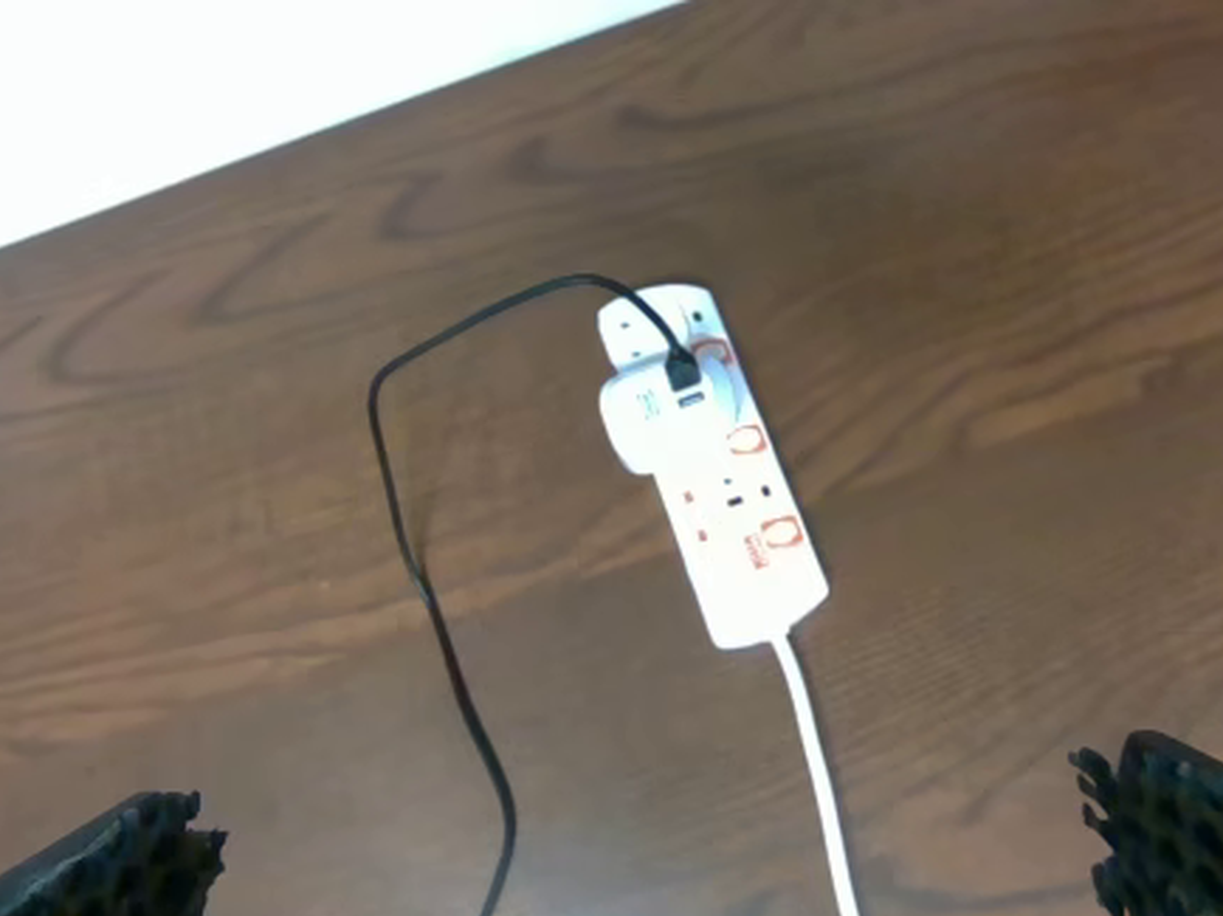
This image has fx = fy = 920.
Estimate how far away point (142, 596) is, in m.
0.54
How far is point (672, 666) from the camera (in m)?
0.49
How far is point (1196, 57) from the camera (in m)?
0.54
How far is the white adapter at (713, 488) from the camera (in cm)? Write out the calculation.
Physical size ≈ 19.8 cm
Edge pixels: (636, 307), (776, 637)
Size in the image = √((776 − 636)² + (637 − 307)²) = 358 px
Depth = focal length × physical size ÷ size in the image = 920 × 19.8 ÷ 358 = 50.9 cm
